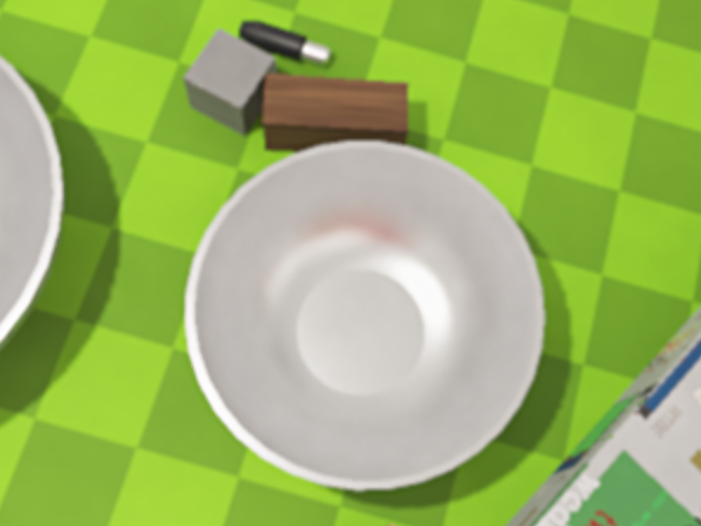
the bowl located at (x=364, y=314) distance from viewpoint ... 44.5 cm.
lens-to-point (x=506, y=192) distance ... 47.2 cm.
point (x=697, y=482) vs the plug located at (x=282, y=41) farther ... The plug located at (x=282, y=41).
camera range gap point (x=46, y=373) over point (x=692, y=503) ... 6.6 cm.
d(point (x=692, y=503), the bowl located at (x=364, y=314)) ... 16.6 cm.
direct distance point (x=697, y=482)–the plug located at (x=282, y=41) ... 28.4 cm.
